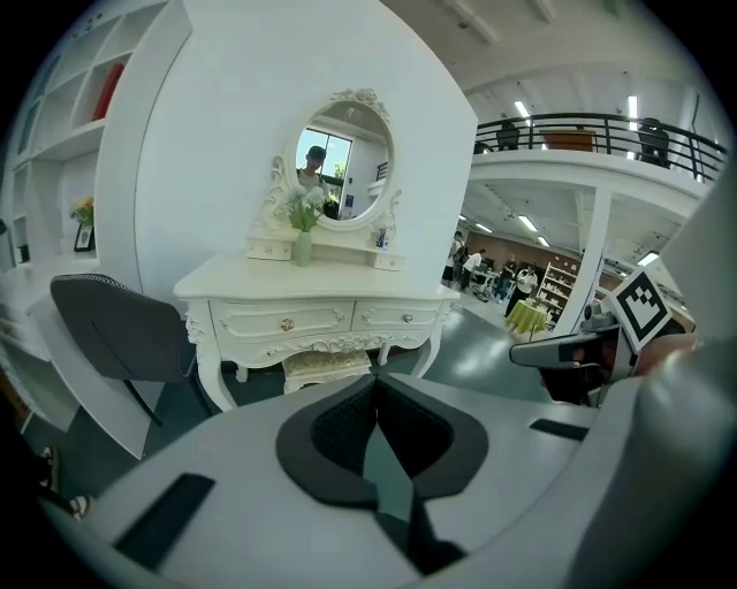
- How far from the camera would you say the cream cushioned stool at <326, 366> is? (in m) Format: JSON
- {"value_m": 0.64}
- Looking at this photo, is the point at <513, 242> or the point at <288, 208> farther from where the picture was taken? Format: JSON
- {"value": "point at <513, 242>"}
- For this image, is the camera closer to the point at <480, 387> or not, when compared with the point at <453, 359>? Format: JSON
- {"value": true}
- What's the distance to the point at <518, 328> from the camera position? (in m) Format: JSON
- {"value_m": 2.70}
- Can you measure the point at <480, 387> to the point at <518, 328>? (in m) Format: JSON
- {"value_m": 2.38}
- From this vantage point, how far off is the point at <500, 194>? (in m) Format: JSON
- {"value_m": 3.22}
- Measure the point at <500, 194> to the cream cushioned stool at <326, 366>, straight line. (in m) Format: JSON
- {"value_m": 4.83}
